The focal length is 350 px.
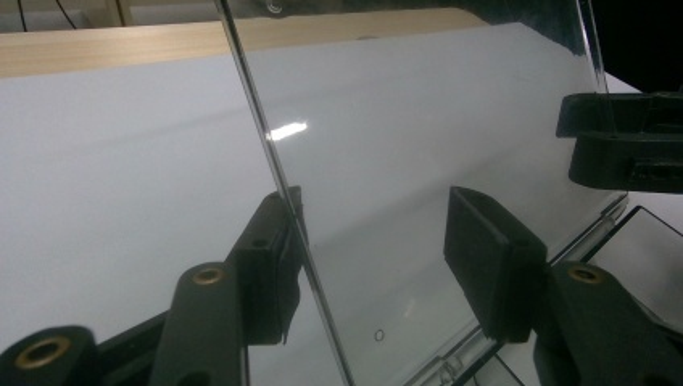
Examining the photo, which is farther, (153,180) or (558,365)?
(153,180)

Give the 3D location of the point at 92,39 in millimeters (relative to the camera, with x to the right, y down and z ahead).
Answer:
(-212, -132, 296)

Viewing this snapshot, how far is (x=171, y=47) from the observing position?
31.2 centimetres

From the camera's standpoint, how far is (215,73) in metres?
0.253

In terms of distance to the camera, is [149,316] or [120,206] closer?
[149,316]

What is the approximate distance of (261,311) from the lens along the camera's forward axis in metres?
0.075

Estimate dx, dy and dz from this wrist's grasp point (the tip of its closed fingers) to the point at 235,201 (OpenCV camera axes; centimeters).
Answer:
(-6.5, -0.3, 6.9)

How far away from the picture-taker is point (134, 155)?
188mm

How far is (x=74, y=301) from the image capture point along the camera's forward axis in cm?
13.5

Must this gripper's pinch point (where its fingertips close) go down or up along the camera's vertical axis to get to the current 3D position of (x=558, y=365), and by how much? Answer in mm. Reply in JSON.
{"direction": "down", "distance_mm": 26}

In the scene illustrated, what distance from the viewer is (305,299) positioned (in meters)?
0.153

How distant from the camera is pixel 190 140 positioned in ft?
0.671

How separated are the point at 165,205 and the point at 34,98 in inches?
4.36

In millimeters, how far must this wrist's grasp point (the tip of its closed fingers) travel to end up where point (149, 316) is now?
98

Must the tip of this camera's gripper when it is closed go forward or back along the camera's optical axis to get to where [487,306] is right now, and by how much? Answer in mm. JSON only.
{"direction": "back", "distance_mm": 35}

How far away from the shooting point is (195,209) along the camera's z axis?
6.85 inches

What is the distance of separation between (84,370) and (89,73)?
234 millimetres

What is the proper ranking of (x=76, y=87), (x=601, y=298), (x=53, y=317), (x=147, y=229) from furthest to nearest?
(x=76, y=87) > (x=147, y=229) > (x=53, y=317) > (x=601, y=298)

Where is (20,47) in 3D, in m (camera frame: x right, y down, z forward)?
(-0.245, -0.111, 0.265)

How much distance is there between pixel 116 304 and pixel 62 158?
0.298 ft

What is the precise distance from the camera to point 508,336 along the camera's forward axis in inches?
3.02

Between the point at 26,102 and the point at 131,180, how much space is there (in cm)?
8.7

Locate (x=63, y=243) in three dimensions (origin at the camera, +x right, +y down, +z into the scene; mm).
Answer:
(-119, 22, 149)

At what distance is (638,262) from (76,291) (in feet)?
0.881

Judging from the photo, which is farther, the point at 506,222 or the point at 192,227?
the point at 192,227

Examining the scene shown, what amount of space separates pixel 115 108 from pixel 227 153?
2.94 inches

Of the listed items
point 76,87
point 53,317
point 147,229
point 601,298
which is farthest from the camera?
point 76,87
